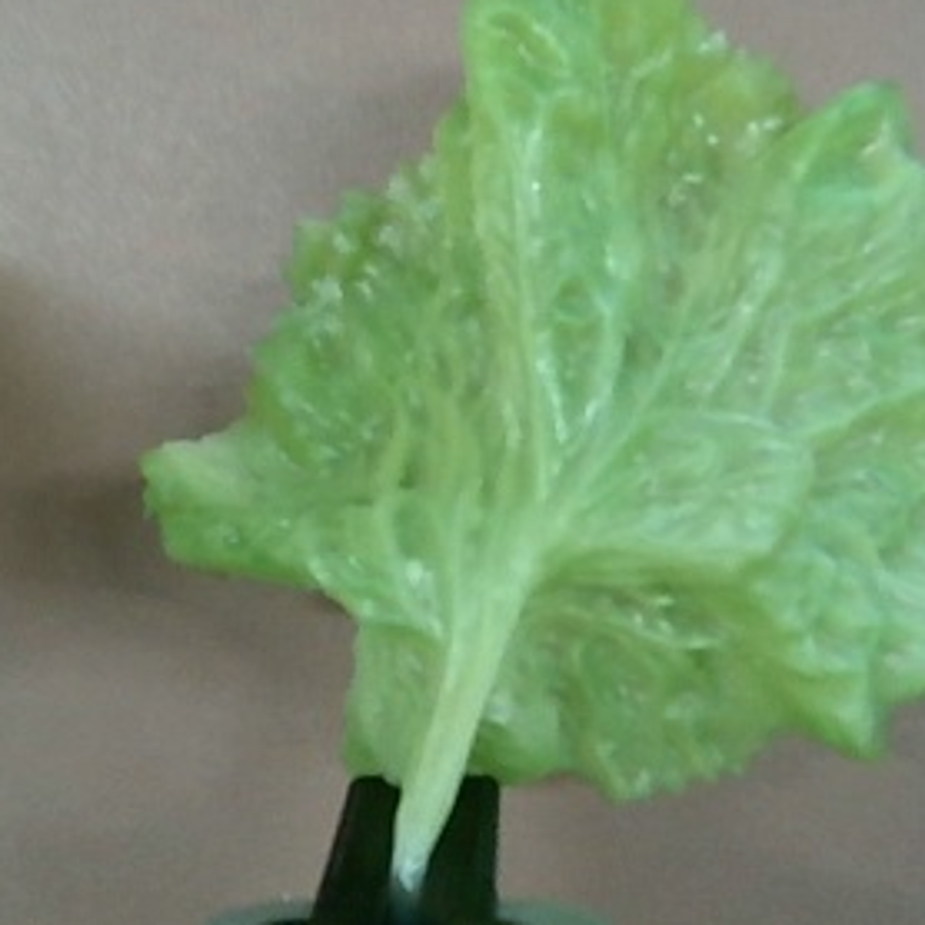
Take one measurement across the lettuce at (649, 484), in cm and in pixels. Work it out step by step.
True span ≈ 9.1 cm
Edges: (417, 161), (838, 747)
Span in pixels = √((838 - 417)² + (747 - 161)²) = 722 px
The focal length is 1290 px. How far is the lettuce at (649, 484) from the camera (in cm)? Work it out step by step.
Depth = focal length × true span / span in pixels = 1290 × 9.1 / 722 = 16.3 cm
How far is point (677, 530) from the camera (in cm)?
15.2
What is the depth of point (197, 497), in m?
0.158
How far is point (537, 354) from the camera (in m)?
0.152
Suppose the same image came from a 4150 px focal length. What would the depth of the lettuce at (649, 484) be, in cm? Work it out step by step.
Depth = focal length × true span / span in pixels = 4150 × 9.1 / 722 = 52.3 cm
